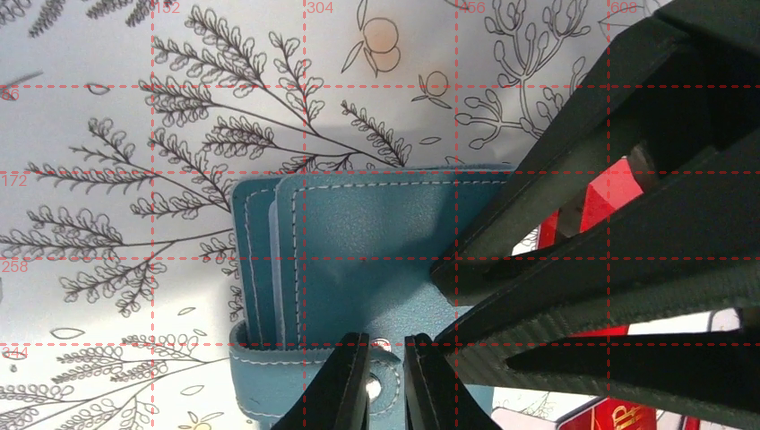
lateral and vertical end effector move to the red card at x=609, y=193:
right: 3.1 inches, then up: 0.8 inches
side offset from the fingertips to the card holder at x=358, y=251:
left: 0.3 inches
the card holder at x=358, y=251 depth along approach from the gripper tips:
0.6 inches
